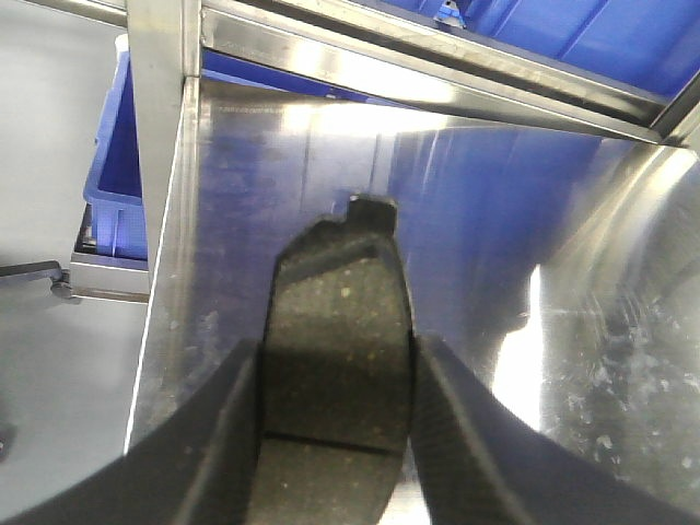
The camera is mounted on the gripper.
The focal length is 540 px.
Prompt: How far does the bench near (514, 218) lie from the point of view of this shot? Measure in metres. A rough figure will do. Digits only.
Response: 0.51

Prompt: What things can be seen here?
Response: A dark gripper, a shiny metal surface with metal rails, blue plastic containers and a grey floor.

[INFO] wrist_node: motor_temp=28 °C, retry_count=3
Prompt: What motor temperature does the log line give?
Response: 28 °C

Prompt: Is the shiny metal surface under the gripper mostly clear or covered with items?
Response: Mostly clear

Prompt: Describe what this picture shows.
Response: A dark gripper is held over a shiny, reflective metal surface, with blue plastic containers near the edges of the view and a grey floor at the left.

